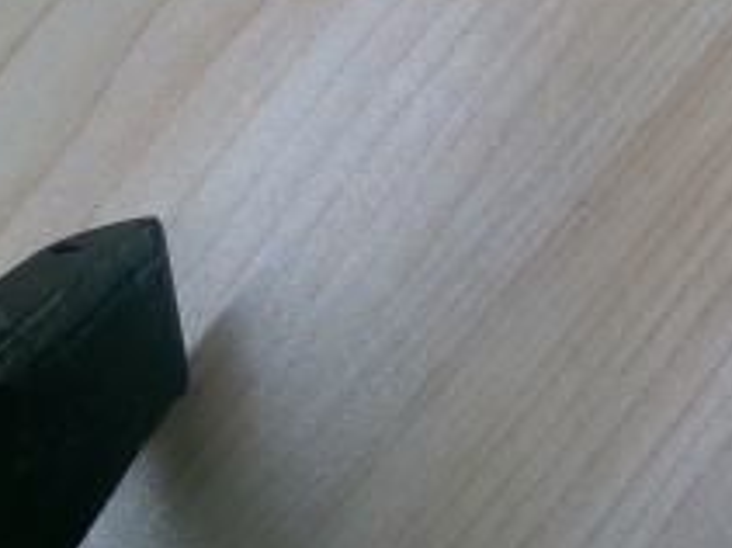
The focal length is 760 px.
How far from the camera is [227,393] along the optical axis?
0.099m

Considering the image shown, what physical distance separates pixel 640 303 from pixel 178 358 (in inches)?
2.29

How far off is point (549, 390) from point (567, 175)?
3.1 cm

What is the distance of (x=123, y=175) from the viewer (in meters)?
0.114

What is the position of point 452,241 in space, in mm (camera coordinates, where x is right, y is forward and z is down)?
(12, 102, -5)

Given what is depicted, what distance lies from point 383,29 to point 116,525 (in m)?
0.078

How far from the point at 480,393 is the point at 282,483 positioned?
0.026 m

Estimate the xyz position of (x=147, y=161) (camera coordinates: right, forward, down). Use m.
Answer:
(-0.031, 0.114, -0.016)

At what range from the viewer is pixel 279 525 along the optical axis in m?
0.092

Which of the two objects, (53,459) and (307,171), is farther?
(307,171)

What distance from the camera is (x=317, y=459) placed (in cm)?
9.4

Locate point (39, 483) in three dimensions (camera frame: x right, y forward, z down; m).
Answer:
(-0.026, 0.068, 0.017)

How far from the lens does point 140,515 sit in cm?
9.5

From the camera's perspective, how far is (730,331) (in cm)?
9.1

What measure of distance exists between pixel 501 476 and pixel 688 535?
0.023 meters

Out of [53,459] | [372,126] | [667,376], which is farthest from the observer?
[372,126]

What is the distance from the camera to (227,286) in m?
0.105

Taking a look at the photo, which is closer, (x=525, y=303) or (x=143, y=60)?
(x=525, y=303)

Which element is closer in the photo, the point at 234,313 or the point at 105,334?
the point at 105,334

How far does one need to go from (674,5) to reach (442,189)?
0.049m

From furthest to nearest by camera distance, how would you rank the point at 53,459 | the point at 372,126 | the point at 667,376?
the point at 372,126 > the point at 667,376 > the point at 53,459

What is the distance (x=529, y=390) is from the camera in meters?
0.093

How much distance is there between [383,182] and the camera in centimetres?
10.7
